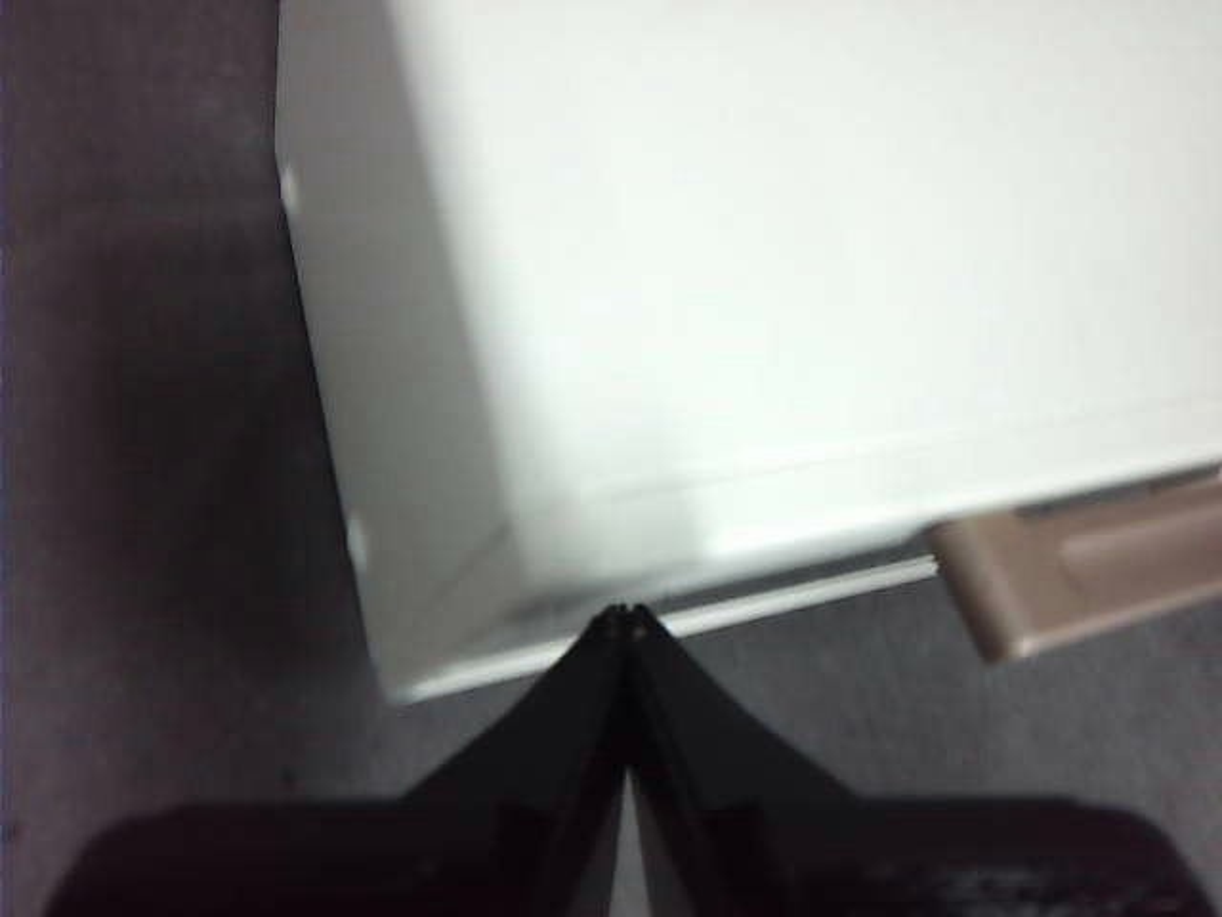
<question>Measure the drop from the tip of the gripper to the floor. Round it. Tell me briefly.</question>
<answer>I'd estimate 20 centimetres.</answer>
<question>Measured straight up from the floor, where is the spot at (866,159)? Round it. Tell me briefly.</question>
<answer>It's 21 centimetres up.</answer>
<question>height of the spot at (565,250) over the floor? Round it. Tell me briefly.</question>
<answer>Its height is 21 centimetres.</answer>
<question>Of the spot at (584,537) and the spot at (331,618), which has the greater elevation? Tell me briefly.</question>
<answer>It's the spot at (584,537).</answer>
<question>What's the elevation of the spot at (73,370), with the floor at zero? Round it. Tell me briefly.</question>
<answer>It's 0 centimetres up.</answer>
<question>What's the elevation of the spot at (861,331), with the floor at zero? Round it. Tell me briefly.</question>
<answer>It's 21 centimetres up.</answer>
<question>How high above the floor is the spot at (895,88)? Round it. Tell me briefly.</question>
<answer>Its height is 21 centimetres.</answer>
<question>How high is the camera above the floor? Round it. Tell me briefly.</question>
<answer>It's 32 centimetres up.</answer>
